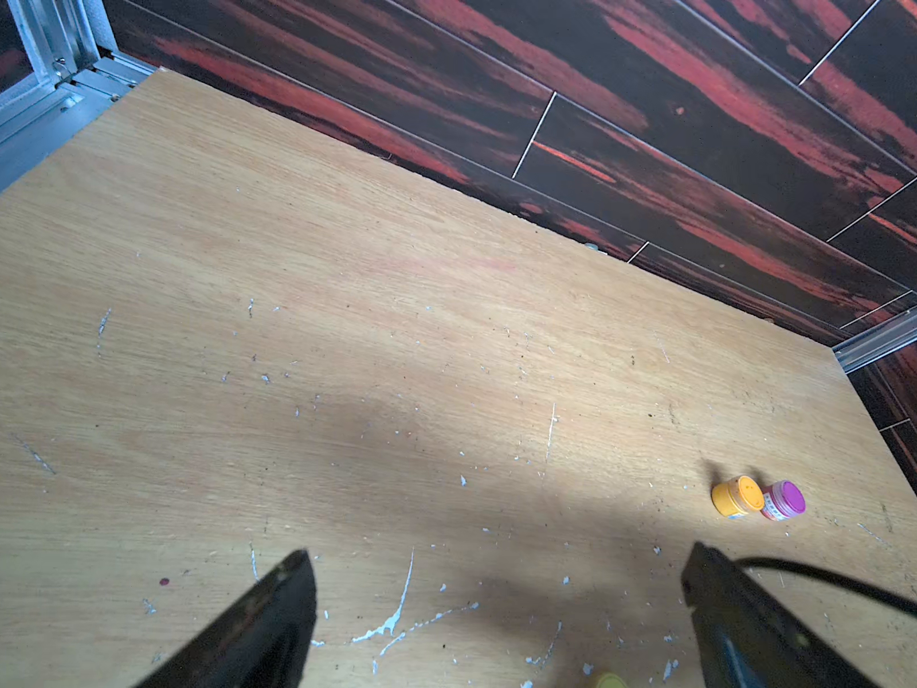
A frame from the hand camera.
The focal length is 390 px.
- Moving the orange paint jar at (737,495) away from the photo's centre by pulling: which side is the puller on, right or left?
- Right
- If the gripper moved sideways into the small pink paint jar at (783,495), which side of the gripper, left or right, would lead into the contact, as the camera sees it?
- Right
